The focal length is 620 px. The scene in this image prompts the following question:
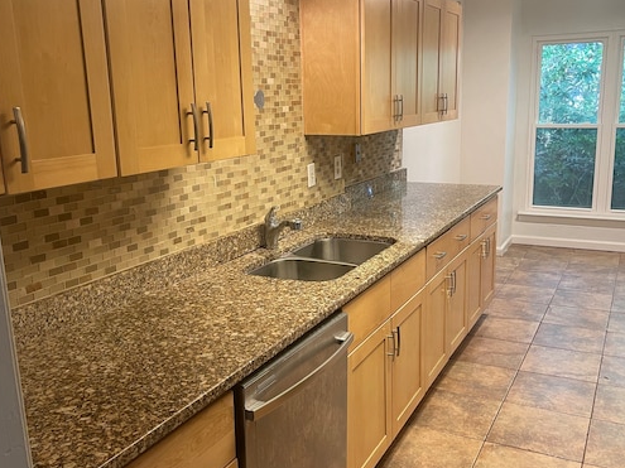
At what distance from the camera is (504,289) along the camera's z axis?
4.84m

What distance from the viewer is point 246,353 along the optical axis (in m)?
1.54

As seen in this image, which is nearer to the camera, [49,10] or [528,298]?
[49,10]

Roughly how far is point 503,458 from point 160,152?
1.96 m

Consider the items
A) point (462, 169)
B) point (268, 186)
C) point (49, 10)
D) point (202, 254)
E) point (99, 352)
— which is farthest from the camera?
point (462, 169)

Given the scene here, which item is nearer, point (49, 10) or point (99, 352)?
point (49, 10)

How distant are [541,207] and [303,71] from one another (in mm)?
3998

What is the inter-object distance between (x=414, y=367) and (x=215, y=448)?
1503 mm

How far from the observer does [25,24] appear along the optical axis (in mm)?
1270

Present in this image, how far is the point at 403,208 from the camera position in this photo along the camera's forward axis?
335cm

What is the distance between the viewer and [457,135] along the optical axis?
5632 mm

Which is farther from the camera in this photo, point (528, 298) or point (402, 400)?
point (528, 298)

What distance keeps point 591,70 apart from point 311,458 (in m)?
5.07

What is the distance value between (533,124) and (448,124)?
1067 mm

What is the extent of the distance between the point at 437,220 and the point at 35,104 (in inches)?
83.6

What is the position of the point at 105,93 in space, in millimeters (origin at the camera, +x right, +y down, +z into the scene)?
(-490, -332, 1467)

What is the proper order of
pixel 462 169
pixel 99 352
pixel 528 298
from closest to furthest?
pixel 99 352
pixel 528 298
pixel 462 169

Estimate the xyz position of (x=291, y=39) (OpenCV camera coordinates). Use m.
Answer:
(-0.10, -0.90, 2.85)

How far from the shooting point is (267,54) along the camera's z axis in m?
2.68

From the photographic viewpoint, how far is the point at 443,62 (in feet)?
12.2

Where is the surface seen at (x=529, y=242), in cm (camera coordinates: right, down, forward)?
(220, 9, 620)

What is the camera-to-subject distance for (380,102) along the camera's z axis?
9.83 ft

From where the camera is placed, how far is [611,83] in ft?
18.2
